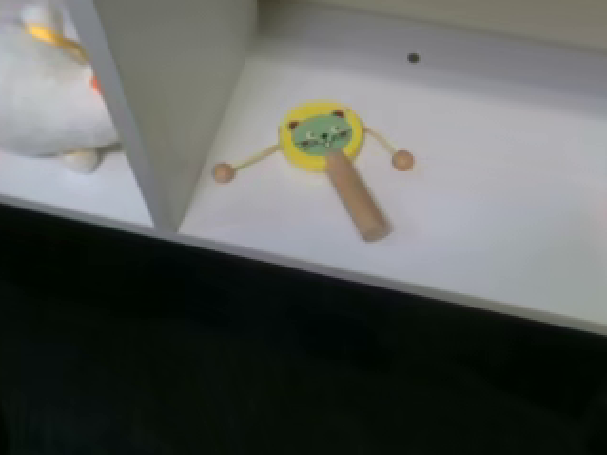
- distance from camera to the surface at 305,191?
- roughly 0.365 m
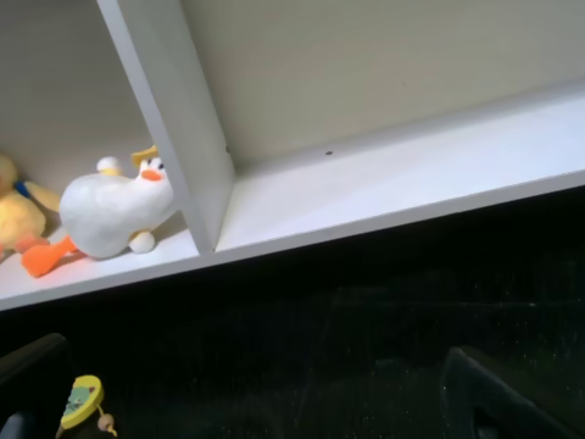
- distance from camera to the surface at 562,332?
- roughly 0.282 m
